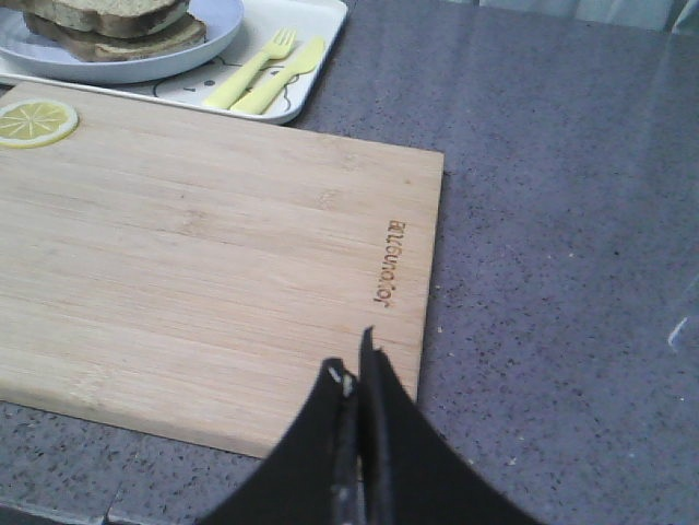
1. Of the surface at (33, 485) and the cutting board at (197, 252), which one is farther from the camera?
cutting board at (197, 252)
